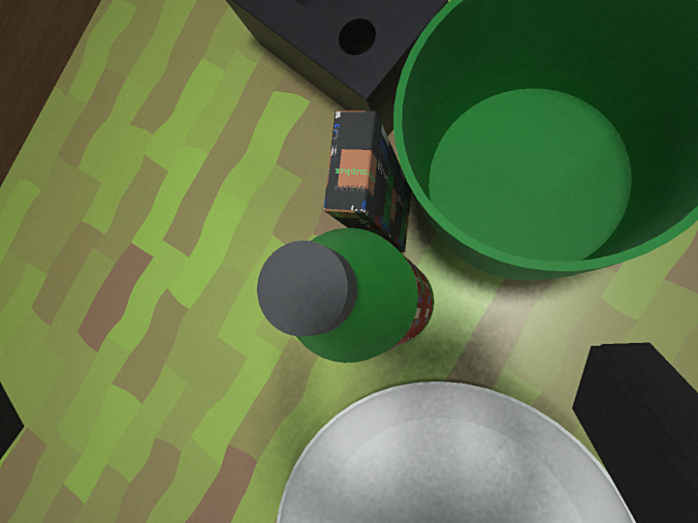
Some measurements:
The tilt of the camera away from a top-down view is 15°.
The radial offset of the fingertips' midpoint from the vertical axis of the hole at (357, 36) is 7 in.
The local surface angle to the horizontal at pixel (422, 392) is 40°.
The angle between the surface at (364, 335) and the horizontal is 67°.
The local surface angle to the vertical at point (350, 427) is 59°.
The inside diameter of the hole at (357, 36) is 1 in.
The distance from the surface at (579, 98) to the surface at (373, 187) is 7 in.
